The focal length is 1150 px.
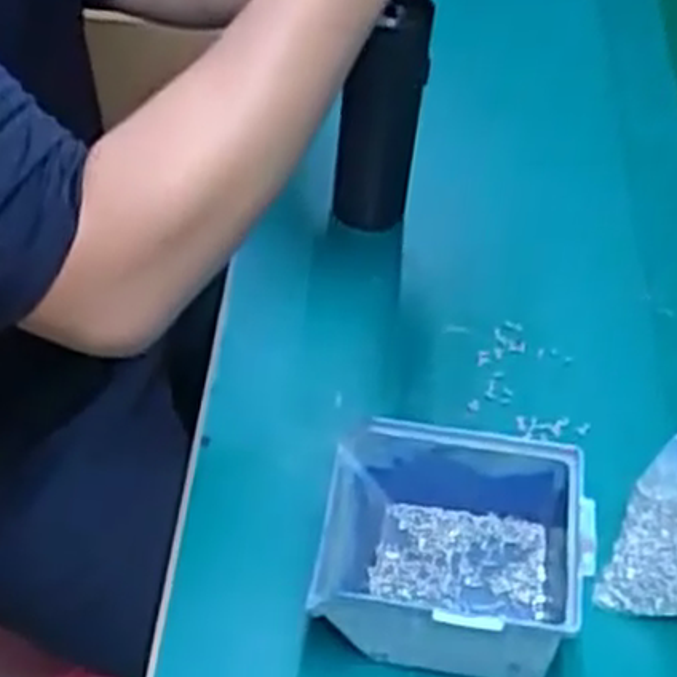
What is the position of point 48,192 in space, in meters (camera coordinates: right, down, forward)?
(-0.140, -0.070, 0.559)

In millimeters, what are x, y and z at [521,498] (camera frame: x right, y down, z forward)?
(104, 91, 649)

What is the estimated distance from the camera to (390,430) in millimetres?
632

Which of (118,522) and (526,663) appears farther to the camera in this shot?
(118,522)

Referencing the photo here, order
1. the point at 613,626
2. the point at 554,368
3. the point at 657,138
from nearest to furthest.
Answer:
the point at 613,626
the point at 554,368
the point at 657,138

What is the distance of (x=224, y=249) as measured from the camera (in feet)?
1.928

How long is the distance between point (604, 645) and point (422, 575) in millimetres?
104

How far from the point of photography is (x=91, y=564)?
2.586ft

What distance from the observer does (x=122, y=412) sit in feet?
2.532

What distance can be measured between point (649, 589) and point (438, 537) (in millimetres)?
118

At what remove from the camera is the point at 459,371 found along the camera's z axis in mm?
759

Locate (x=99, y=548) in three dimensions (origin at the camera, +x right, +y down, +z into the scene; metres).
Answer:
(-0.164, 0.144, 0.777)

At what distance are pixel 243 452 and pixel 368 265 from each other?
0.184 m

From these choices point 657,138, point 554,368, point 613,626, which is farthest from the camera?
point 657,138

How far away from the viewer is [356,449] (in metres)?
0.638

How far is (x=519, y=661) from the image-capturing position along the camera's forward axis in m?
0.566

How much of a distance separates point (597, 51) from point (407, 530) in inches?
34.61

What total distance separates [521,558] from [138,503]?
261 mm

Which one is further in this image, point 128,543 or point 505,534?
point 128,543

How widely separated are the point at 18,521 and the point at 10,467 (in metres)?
0.047

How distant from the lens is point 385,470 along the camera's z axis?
64.9 centimetres

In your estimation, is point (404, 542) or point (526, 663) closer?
point (526, 663)

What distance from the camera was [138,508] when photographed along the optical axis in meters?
0.752
